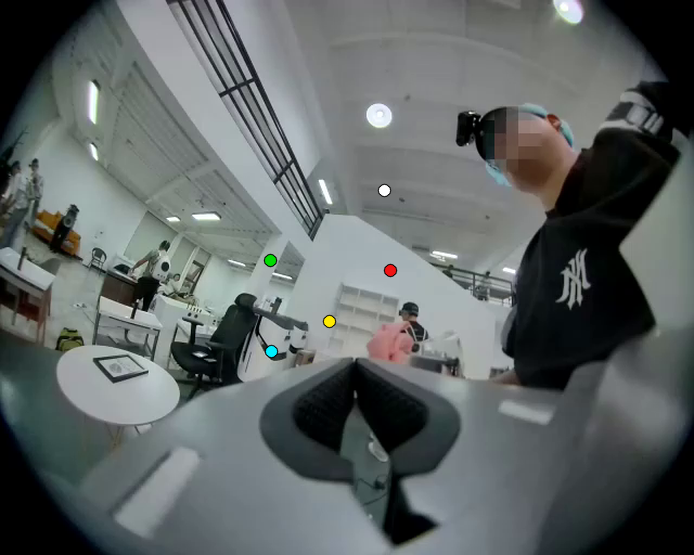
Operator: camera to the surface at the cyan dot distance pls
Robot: By my estimate, the surface at the cyan dot is 1.73 metres from the camera.
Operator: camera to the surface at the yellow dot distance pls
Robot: The surface at the yellow dot appears at a camera distance of 2.91 metres.
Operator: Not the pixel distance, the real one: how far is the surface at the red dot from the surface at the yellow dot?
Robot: distance from the surface at the red dot to the surface at the yellow dot is roughly 1.53 metres
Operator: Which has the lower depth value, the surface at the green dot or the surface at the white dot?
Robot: Between the surface at the green dot and the surface at the white dot, the one closer to the camera is the surface at the green dot.
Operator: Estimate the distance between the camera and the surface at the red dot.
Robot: The camera sees the surface at the red dot at a depth of 3.17 metres.
